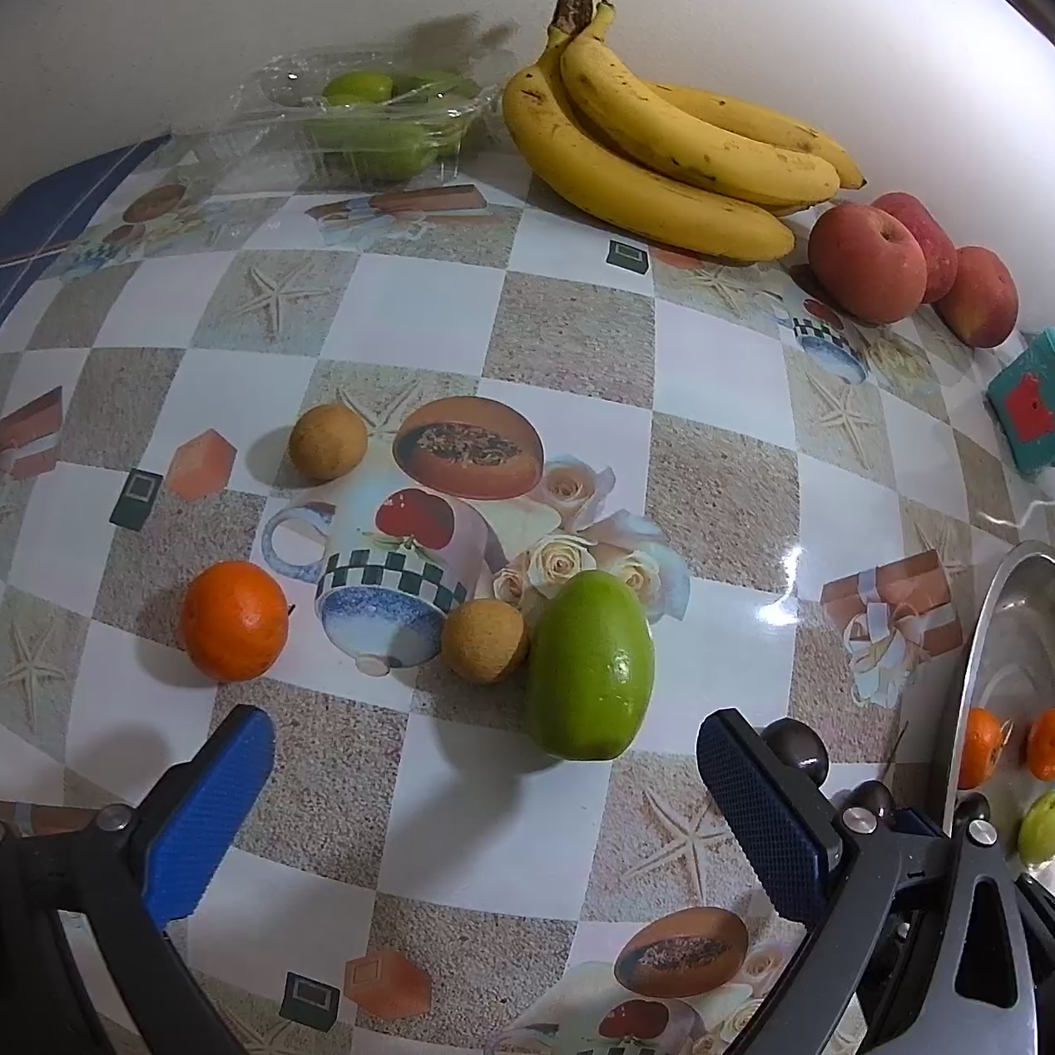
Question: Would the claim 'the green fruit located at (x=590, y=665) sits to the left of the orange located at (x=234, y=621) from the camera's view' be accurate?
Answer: No

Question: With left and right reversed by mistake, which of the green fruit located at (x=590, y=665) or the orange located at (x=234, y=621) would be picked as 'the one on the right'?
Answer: The orange

